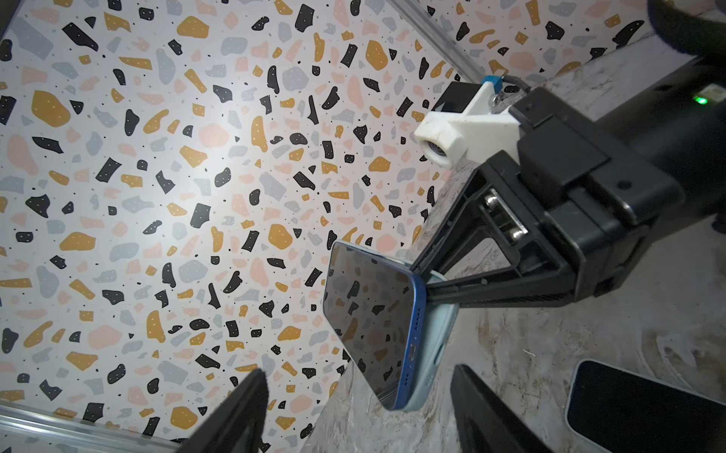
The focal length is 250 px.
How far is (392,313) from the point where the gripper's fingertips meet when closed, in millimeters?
58

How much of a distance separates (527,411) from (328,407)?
21.50 inches

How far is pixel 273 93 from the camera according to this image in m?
0.60

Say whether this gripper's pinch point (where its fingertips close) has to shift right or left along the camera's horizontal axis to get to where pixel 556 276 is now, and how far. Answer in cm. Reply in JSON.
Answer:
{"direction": "right", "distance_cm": 7.9}

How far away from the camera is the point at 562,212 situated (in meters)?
0.09

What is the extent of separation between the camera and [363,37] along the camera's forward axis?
63.3 centimetres

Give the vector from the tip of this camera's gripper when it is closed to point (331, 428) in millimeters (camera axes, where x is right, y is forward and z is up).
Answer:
(-70, 555, -410)

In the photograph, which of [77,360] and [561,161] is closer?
[561,161]

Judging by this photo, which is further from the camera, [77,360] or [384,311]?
[77,360]

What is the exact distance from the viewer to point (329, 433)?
0.65m

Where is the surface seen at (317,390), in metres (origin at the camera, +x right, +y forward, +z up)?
(-0.120, 0.747, -0.425)

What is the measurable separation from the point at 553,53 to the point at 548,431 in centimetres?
68.7

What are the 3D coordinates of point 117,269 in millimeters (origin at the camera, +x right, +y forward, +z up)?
(-544, 574, -71)

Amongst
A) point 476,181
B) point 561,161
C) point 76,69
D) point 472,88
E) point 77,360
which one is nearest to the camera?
point 561,161

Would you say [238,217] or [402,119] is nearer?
[238,217]

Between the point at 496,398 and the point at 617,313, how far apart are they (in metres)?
0.33

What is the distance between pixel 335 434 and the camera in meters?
0.62

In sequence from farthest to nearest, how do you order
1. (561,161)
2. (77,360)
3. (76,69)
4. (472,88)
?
(77,360) → (76,69) → (472,88) → (561,161)

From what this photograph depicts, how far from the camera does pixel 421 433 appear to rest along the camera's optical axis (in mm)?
423

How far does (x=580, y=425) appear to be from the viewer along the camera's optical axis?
10.35 inches

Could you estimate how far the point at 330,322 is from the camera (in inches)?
8.23

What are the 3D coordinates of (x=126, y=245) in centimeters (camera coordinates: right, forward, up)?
(-52.3, 57.3, -1.9)

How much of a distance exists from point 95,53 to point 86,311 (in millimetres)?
510

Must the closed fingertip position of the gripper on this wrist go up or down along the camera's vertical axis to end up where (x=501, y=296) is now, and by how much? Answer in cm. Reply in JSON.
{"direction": "up", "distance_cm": 2.3}

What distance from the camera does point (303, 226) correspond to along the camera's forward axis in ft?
2.20

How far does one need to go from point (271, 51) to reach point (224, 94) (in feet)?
0.47

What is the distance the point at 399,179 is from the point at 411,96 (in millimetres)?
210
